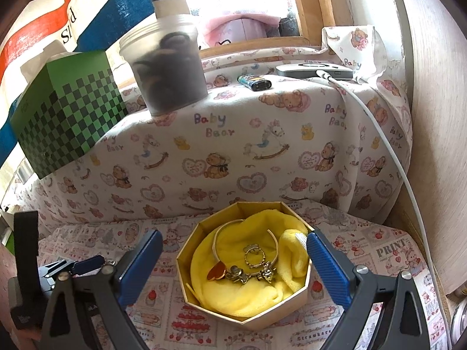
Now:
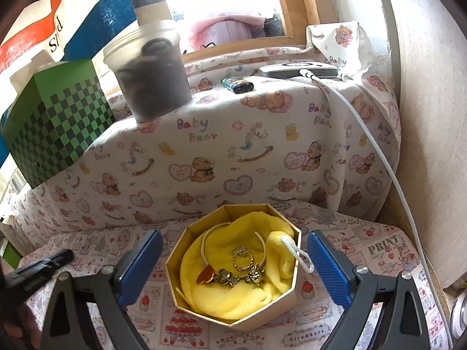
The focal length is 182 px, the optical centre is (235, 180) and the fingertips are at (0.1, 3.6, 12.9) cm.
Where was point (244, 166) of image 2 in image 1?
[259, 164]
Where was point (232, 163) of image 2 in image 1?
[247, 160]
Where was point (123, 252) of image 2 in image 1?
[130, 247]
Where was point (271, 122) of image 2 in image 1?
[288, 120]
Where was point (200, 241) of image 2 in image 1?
[212, 237]
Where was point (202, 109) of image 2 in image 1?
[220, 105]
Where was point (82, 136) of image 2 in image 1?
[94, 127]
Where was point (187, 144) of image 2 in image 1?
[203, 139]
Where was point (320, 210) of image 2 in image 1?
[331, 211]
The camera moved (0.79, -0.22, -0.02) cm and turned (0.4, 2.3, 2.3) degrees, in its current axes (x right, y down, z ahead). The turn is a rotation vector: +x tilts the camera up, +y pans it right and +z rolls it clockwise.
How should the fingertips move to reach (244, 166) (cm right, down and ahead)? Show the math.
Same point in image 1: (259, 164)
Lens distortion: small
Without the rotation = (259, 164) rotated by (-0.4, -2.3, -2.3) degrees = (251, 165)
Shift in x = 251 - 244 = 7 px, too small to triangulate
Estimated depth ≈ 20.2 cm
Right of the camera = (x - centre x) * depth / focal length = (244 - 235) * 20.2 / 182 = 1.0 cm
Down from the camera = (y - centre y) * depth / focal length = (166 - 180) * 20.2 / 182 = -1.6 cm
From the fingertips = (right, down, depth) - fingertips = (1.0, -1.6, 20.2) - (0.1, 3.6, 12.9) = (0.9, -5.2, 7.3) cm
If I closed now, would that point be between the fingertips? no
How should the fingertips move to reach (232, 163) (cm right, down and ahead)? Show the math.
Same point in image 1: (247, 160)
Lens distortion: small
Without the rotation = (247, 160) rotated by (-0.4, -2.3, -2.3) degrees = (239, 161)
Shift in x = 239 - 232 = 7 px, too small to triangulate
Estimated depth ≈ 19.8 cm
Right of the camera = (x - centre x) * depth / focal length = (232 - 235) * 19.8 / 182 = -0.3 cm
Down from the camera = (y - centre y) * depth / focal length = (163 - 180) * 19.8 / 182 = -1.8 cm
From the fingertips = (right, down, depth) - fingertips = (-0.3, -1.8, 19.8) - (0.1, 3.6, 12.9) = (-0.4, -5.4, 6.9) cm
If I closed now, would that point be between the fingertips? no
